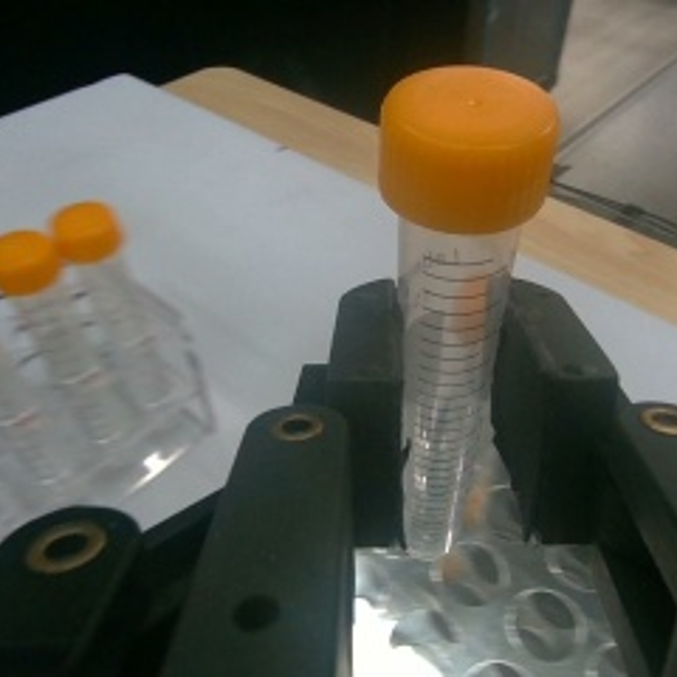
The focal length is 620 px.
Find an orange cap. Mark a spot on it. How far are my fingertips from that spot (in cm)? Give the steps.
Where the fingertips would meet: at (451, 374), depth ~ 11.2 cm
Orange cap: at (466, 139), depth ~ 5.9 cm
Ahead = object depth - fingertip depth = 5.9 - 11.2 = -5.3 cm
Right of the fingertips ~ -0.3 cm
Down from the fingertips ~ -2.6 cm
Straight-line distance = sqrt(ahead**2 + right**2 + down**2) = sqrt((-5.3)**2 + (-0.3)**2 + (-2.6)**2) = 5.9 cm
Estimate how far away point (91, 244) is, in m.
0.20
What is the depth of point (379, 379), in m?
0.07
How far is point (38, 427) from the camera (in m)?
0.21
